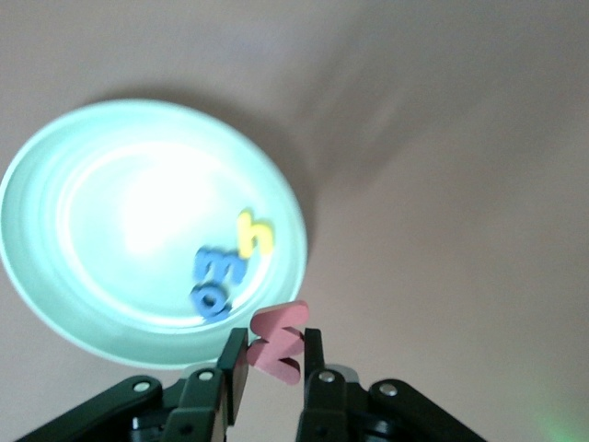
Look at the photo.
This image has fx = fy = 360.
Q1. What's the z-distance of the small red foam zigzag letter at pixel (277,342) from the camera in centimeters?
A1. 14.9cm

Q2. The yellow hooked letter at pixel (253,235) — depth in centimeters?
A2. 25.6cm

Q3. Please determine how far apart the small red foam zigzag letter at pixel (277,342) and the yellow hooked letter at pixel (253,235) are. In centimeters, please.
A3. 11.7cm

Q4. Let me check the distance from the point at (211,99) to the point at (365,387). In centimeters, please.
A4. 28.8cm

